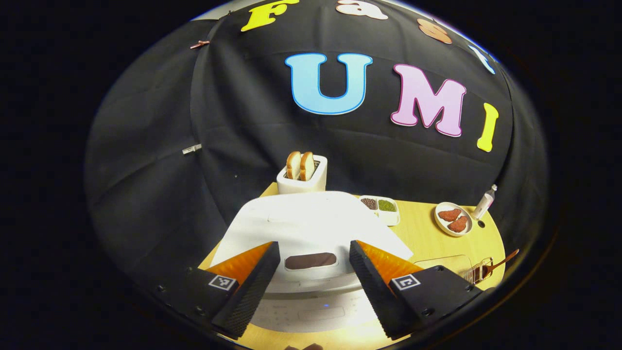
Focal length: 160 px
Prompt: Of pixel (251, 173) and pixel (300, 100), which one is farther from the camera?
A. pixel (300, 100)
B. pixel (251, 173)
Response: B

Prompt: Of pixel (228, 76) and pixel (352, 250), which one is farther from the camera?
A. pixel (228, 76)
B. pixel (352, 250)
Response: A

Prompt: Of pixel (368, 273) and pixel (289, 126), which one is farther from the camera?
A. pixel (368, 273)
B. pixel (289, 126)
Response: B

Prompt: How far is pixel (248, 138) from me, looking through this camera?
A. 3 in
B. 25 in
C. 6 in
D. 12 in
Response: B

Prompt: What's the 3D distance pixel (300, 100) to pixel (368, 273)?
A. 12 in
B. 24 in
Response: B

